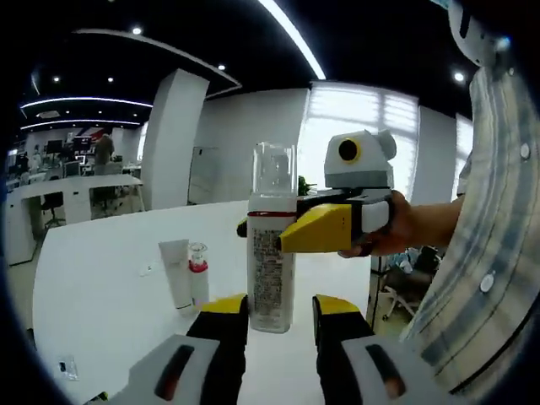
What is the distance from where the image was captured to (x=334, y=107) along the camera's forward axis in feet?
7.113

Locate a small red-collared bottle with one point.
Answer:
(197, 274)

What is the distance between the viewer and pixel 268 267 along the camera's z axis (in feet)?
0.322

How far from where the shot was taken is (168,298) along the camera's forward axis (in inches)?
13.47

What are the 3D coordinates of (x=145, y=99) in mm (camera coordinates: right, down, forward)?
(-3383, -2919, 2862)

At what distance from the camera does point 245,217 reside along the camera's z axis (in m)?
1.141

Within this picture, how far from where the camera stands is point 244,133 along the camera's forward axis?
2815mm

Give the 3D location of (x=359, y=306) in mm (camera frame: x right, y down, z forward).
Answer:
(243, 277, 439)

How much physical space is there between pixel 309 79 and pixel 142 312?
10.457 feet

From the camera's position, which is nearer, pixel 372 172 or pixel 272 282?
pixel 272 282

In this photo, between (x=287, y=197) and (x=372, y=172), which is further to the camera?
(x=372, y=172)

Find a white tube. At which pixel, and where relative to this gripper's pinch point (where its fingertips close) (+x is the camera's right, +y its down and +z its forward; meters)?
(175, 274), offset (-0.187, 0.063, 0.154)

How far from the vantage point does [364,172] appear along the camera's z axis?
0.526ft

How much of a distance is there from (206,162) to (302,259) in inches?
124.21

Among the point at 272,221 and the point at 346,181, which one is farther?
the point at 346,181

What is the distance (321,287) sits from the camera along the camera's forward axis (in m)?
0.529

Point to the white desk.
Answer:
(101, 295)

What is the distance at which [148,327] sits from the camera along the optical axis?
237mm

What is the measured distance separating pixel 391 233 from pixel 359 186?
0.083 meters

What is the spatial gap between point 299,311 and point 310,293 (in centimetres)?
9.7
